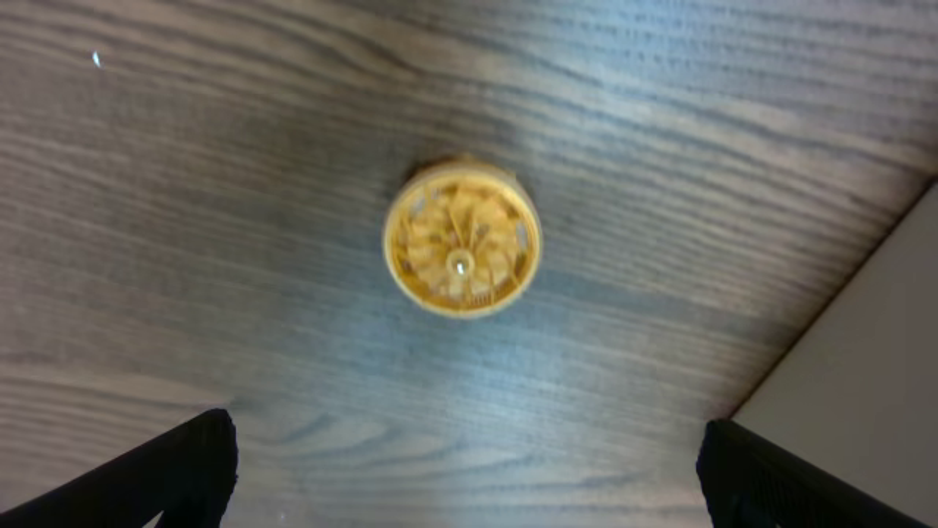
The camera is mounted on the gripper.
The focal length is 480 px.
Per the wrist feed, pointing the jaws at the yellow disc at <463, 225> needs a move up.
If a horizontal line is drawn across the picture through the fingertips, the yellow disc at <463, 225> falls above it.
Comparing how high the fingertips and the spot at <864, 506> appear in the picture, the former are higher.
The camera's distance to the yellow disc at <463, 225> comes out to 5.9in.
